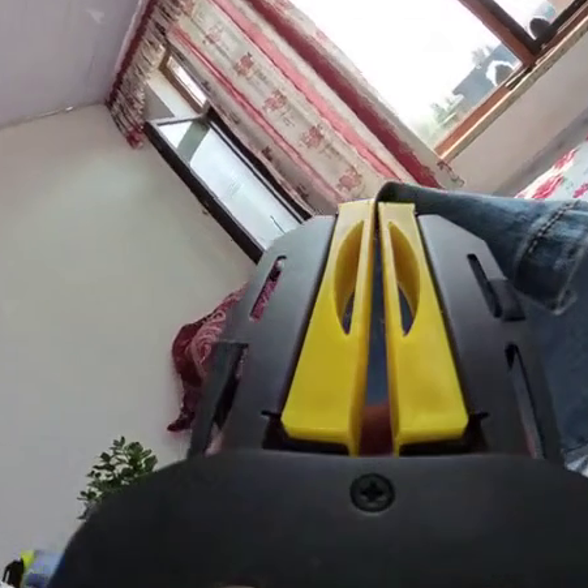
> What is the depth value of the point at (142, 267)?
It's about 269.1 cm away.
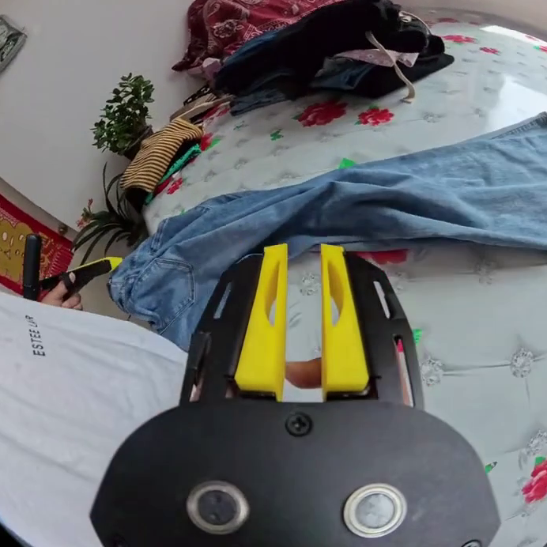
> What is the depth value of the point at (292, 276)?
It's about 37.6 cm away.
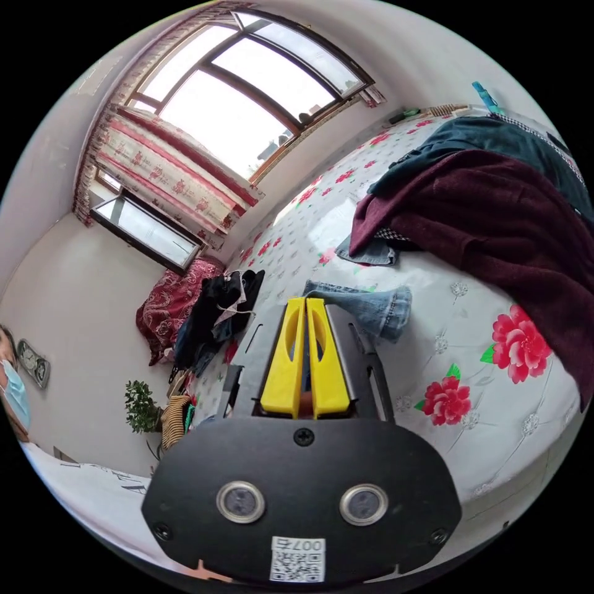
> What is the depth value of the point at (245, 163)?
It's about 161.3 cm away.
